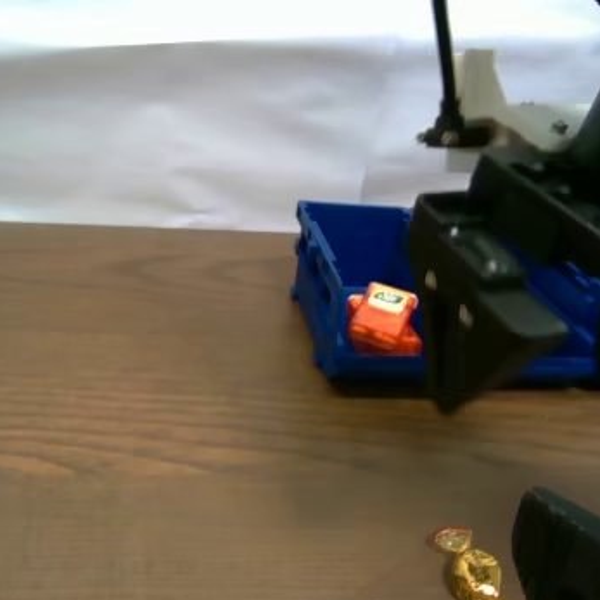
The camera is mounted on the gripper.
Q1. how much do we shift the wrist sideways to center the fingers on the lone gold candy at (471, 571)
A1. 10.9 cm right

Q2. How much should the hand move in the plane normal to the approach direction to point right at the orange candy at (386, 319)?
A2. 9.1 cm right, 10.9 cm down

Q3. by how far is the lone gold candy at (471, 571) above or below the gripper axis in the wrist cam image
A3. 16.0 cm down

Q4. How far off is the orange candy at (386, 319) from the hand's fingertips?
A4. 32.4 cm

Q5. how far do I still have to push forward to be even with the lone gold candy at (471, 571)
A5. 12.3 cm

